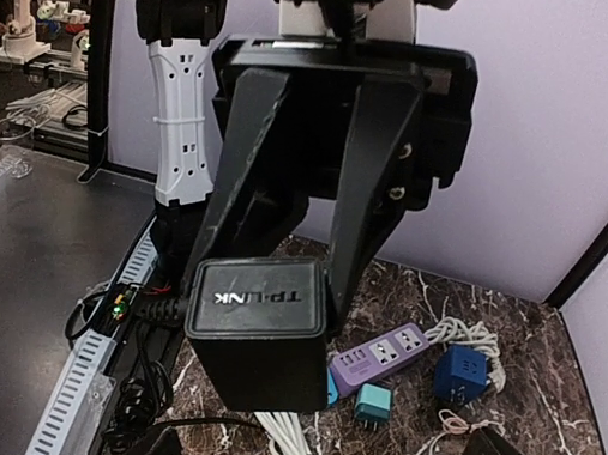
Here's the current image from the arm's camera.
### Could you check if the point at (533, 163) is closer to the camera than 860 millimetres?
Yes.

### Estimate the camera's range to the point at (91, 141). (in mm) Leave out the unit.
687

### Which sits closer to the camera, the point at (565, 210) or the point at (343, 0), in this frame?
point at (343, 0)

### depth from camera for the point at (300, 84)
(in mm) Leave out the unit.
135

